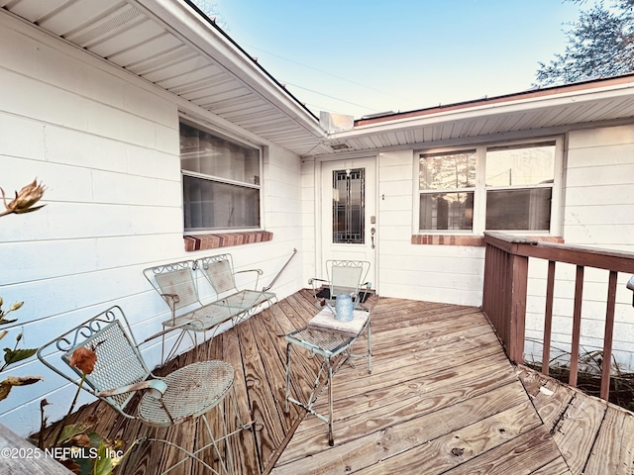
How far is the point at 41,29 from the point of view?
1.55 meters

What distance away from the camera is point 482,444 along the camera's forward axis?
4.58 feet

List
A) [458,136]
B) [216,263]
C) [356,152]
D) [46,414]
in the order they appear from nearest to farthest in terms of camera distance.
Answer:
1. [46,414]
2. [216,263]
3. [458,136]
4. [356,152]

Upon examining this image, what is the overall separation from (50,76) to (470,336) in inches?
152

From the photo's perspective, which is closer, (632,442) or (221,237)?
(632,442)

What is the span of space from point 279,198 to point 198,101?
167 cm

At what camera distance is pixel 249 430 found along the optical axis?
1529 millimetres

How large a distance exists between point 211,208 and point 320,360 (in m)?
1.93

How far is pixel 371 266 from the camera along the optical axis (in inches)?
163

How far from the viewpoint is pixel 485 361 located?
85.2 inches

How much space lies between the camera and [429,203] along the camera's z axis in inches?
151

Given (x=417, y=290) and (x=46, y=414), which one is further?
(x=417, y=290)

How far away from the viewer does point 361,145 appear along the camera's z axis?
3791 mm

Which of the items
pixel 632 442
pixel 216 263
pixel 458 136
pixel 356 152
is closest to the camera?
pixel 632 442

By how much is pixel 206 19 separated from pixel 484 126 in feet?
9.94

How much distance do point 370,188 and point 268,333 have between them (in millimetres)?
2575

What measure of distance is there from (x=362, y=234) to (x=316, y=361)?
2.36 meters

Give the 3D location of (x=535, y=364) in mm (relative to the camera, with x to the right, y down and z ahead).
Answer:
(2456, 1431, 2965)

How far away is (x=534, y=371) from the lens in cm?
198

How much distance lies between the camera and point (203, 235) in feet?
9.08

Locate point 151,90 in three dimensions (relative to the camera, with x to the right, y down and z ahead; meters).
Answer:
(-1.36, -1.20, 2.16)

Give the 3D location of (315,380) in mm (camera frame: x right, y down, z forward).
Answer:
(-11, 1062, 1957)
